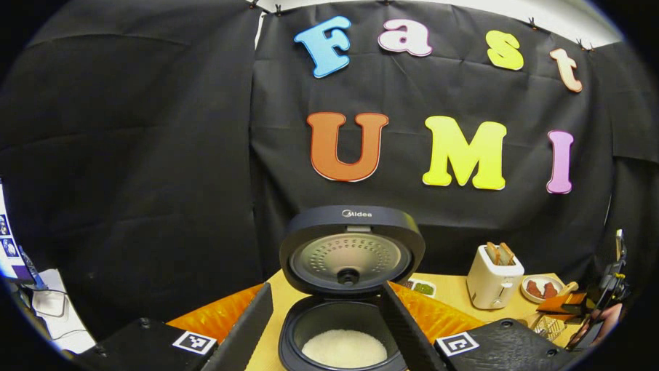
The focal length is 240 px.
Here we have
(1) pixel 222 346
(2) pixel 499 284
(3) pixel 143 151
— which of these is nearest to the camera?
(1) pixel 222 346

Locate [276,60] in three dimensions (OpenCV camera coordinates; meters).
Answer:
(-0.248, -0.659, 0.912)

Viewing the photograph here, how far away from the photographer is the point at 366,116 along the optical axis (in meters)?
0.87

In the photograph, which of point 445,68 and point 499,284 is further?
point 445,68

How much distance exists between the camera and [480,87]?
711 millimetres

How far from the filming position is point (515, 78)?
62.1cm

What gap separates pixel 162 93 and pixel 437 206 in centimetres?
113.1

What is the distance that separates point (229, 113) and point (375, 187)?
27.14 inches

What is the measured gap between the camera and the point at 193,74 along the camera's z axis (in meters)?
0.69

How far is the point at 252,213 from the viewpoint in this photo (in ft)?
3.27

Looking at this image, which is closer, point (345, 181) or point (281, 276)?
point (281, 276)

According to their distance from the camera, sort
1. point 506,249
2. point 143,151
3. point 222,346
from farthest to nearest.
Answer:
point 143,151 > point 506,249 > point 222,346

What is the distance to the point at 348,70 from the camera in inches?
33.86

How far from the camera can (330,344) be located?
14.36 inches

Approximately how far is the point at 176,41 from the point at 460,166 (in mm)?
1239

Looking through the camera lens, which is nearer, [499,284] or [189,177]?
[499,284]

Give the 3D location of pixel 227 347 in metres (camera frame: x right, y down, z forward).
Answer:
(-0.042, 0.074, 0.065)

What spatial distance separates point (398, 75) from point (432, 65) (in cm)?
15.4

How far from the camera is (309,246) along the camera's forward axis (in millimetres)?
334

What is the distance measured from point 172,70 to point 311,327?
0.99 m

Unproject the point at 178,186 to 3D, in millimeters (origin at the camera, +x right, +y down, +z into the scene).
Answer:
(-553, 2, 723)

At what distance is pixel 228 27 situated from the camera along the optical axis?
73.2 cm

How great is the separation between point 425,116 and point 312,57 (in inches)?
22.26
